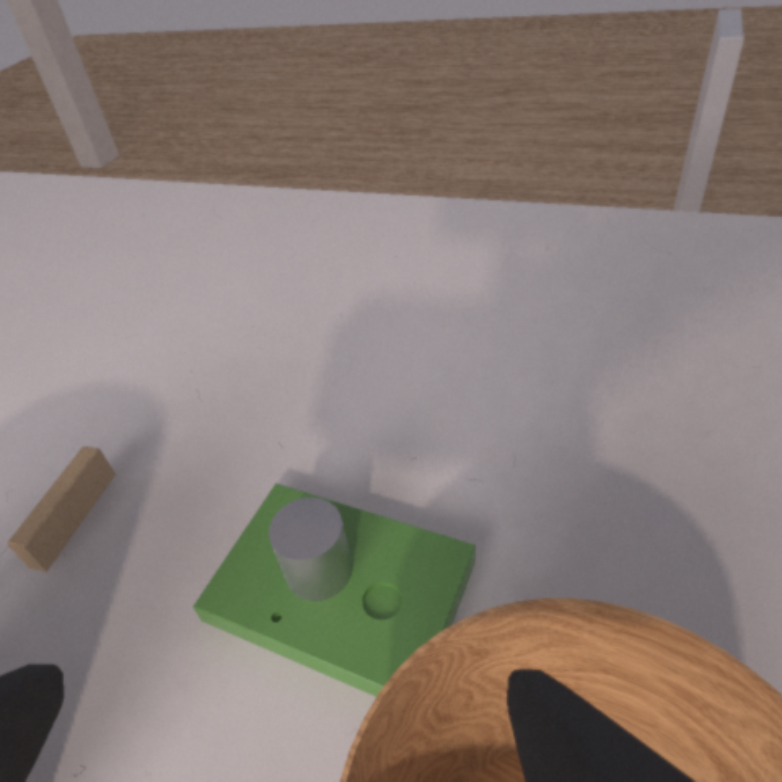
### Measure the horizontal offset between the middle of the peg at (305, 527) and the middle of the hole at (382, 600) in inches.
roughly 1.2 inches

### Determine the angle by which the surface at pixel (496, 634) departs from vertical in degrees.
roughly 3°

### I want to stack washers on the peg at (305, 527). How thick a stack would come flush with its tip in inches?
roughly 1.2 inches

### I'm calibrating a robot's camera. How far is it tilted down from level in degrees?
roughly 43°

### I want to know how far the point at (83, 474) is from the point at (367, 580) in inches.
roughly 6.0 inches

